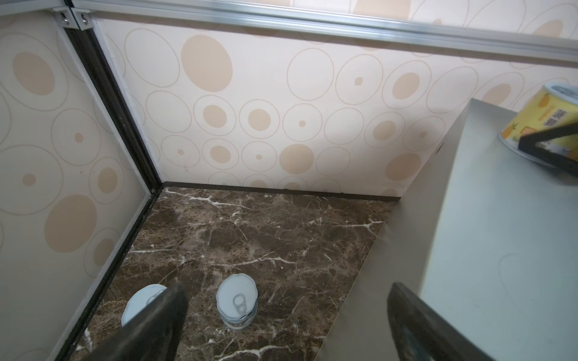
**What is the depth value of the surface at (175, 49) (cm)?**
41.3

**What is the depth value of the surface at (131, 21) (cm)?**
38.1

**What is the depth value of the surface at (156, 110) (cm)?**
49.8

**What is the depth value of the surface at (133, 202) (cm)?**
57.5

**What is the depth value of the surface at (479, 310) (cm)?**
11.9

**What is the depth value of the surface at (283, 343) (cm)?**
38.3

